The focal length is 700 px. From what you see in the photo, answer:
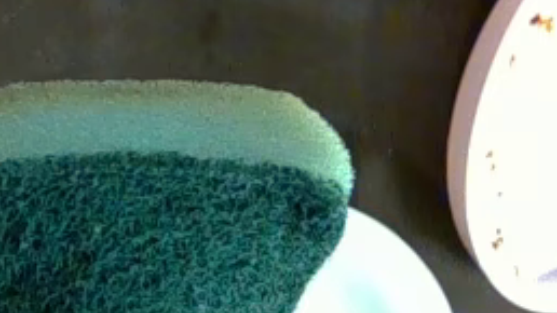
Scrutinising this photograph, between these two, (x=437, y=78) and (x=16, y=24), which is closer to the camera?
(x=16, y=24)

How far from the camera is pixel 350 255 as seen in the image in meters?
0.279

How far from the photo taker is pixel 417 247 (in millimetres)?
324

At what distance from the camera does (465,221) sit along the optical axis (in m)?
0.310

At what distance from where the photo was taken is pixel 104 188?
0.067 metres

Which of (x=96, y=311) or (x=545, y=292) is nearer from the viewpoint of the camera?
(x=96, y=311)

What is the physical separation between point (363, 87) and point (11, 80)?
13.9 cm

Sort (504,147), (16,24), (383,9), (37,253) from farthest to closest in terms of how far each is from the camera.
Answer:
1. (504,147)
2. (383,9)
3. (16,24)
4. (37,253)

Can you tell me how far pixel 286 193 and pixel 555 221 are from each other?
0.314 metres

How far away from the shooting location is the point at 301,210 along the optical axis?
75 millimetres

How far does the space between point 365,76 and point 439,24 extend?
0.039 metres

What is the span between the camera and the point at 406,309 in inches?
11.51

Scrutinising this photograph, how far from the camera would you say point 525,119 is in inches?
13.03

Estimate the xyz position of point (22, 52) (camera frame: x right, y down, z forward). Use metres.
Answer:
(-0.081, -0.033, 0.216)

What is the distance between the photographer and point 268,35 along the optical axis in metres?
0.265

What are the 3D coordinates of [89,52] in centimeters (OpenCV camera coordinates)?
(-6.2, -3.4, 22.9)

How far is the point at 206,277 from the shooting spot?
74mm

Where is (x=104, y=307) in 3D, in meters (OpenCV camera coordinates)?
(-0.018, 0.016, 0.071)

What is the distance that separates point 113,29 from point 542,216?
224mm

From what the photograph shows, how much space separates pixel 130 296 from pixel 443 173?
0.267 meters

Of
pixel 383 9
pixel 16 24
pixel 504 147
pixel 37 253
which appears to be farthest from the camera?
pixel 504 147
